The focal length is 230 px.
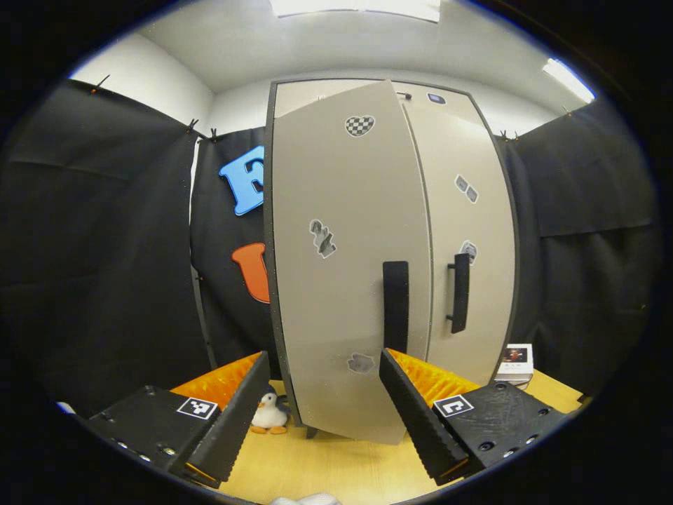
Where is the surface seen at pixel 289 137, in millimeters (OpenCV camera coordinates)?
(-81, -234, 348)

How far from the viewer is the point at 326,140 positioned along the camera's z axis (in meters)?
0.321

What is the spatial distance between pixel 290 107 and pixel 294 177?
210 millimetres

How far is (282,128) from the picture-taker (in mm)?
356

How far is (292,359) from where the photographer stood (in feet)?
1.177

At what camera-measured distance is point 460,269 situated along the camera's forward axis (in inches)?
10.68

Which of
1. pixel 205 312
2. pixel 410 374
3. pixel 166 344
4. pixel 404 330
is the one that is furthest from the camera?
pixel 205 312

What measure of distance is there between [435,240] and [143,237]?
0.906 m

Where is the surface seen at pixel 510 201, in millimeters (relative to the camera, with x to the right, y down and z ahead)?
(353, -117, 343)

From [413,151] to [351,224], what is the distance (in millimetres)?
153

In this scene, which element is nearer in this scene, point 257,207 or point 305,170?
point 305,170

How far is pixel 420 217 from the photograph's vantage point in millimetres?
283

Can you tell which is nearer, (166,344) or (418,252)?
(418,252)

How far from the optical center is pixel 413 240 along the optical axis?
0.286 metres

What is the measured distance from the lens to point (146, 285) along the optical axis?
59.4 centimetres

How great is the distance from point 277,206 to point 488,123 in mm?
521

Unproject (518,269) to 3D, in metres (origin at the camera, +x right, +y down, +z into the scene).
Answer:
(0.370, 0.037, 0.342)

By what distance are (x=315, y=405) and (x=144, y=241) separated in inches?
32.26

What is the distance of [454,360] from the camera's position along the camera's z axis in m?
0.305

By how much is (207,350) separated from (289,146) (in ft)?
3.509

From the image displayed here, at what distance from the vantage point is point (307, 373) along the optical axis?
349 mm

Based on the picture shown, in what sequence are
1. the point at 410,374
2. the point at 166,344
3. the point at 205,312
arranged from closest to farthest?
1. the point at 410,374
2. the point at 166,344
3. the point at 205,312

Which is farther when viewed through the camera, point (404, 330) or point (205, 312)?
point (205, 312)
